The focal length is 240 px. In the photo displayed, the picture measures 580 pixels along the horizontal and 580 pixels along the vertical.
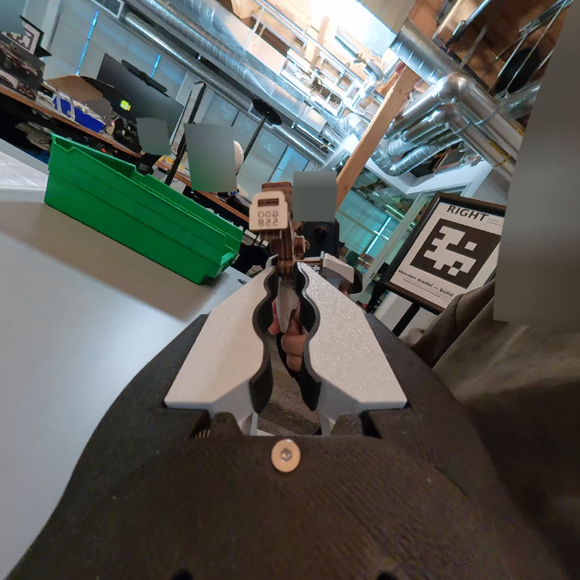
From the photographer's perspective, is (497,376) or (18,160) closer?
(497,376)

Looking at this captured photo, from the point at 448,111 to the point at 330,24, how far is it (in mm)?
2147

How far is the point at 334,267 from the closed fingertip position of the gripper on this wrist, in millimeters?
40

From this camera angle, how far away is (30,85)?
168.0 cm

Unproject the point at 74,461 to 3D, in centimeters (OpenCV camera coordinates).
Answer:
(-11.8, 9.4, 13.3)

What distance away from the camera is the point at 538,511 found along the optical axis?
0.510 ft

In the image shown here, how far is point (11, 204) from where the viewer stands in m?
0.326

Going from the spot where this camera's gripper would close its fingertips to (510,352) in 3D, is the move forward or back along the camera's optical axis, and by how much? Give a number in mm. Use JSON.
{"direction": "forward", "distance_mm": 71}

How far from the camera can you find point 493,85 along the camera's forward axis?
2.403 m

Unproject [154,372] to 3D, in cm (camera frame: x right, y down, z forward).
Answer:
(-4.0, 2.4, 7.2)

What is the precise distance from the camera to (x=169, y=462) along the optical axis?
4.9 cm

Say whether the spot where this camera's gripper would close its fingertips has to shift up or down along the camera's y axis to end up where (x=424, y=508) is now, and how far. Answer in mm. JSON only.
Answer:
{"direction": "down", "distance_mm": 53}

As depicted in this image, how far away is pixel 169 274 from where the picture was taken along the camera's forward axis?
15.95 inches

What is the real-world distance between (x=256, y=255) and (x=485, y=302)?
199.3 centimetres

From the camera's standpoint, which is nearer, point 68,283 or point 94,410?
point 94,410

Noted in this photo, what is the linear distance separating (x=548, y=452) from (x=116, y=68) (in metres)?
6.916

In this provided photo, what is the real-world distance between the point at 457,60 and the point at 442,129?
1.938 feet

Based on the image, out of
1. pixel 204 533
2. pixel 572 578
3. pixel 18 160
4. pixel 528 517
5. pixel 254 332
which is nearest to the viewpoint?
pixel 204 533

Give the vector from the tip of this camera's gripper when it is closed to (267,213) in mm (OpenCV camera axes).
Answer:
(-11, -22, -37)

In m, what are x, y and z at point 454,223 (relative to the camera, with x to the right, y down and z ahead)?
(0.441, -0.180, 0.654)

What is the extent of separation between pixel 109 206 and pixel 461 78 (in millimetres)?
2671

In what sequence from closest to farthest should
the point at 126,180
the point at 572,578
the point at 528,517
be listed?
the point at 572,578 < the point at 528,517 < the point at 126,180

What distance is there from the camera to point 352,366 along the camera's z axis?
0.243ft

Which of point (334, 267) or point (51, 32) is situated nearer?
point (334, 267)

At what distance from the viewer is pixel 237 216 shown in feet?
5.282

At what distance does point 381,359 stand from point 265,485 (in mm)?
48

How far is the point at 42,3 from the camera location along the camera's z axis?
4542mm
